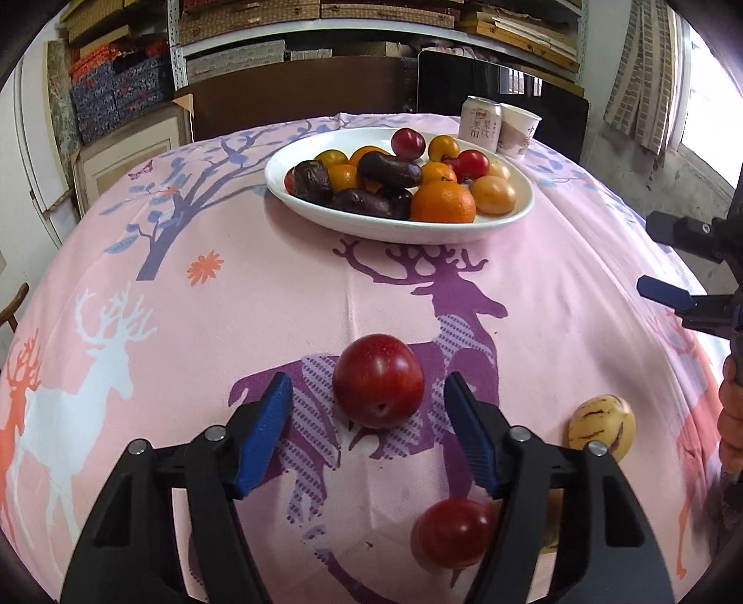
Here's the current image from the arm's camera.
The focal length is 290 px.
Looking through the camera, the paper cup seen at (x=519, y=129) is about 334 mm away.
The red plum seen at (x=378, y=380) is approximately 37 mm in width.
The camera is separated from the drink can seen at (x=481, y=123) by 335 mm.
